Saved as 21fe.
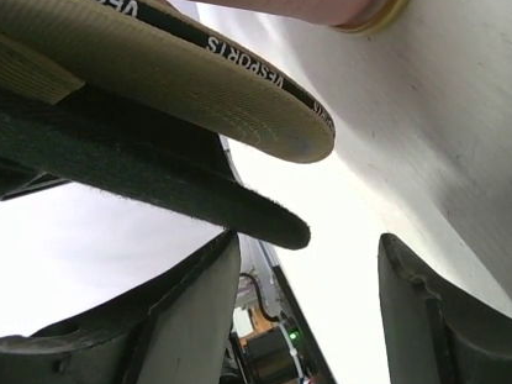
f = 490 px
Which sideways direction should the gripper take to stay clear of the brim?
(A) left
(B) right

B

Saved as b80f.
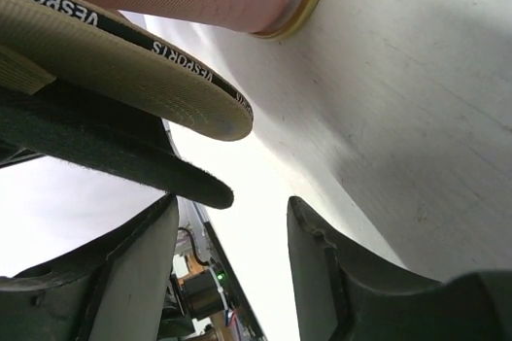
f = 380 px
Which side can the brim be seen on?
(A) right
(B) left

B

